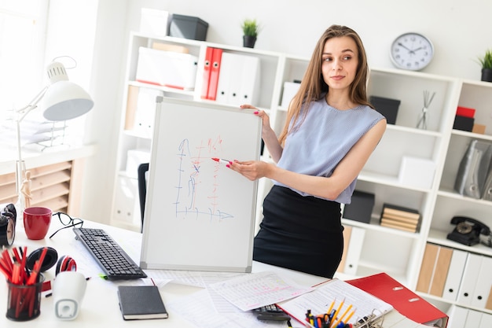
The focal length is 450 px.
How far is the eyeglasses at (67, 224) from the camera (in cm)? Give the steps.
Opposite edges: (49, 236), (83, 223)
Actual span: about 14.9 cm
Span in the image = sqrt((83 - 49)^2 + (236 - 223)^2) = 36 px
Distance from the camera = focal length * actual span / span in the image = 450 * 14.9 / 36 = 186.2 cm
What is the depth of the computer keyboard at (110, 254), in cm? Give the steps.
Opposite edges: (73, 228), (147, 276)
Actual span: about 29.5 cm
Span in the image = sqrt((147 - 73)^2 + (276 - 228)^2) = 88 px
Distance from the camera = focal length * actual span / span in the image = 450 * 29.5 / 88 = 150.9 cm
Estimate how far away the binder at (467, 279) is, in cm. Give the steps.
Opposite edges: (475, 254), (463, 303)
Actual span: about 34.1 cm
Span in the image = sqrt((475 - 463)^2 + (303 - 254)^2) = 50 px
Distance from the camera = focal length * actual span / span in the image = 450 * 34.1 / 50 = 306.9 cm
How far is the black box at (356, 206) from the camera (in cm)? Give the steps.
Opposite edges: (362, 191), (355, 221)
Actual span: about 22.2 cm
Span in the image = sqrt((362 - 355)^2 + (221 - 191)^2) = 31 px
Distance from the camera = focal length * actual span / span in the image = 450 * 22.2 / 31 = 322.3 cm
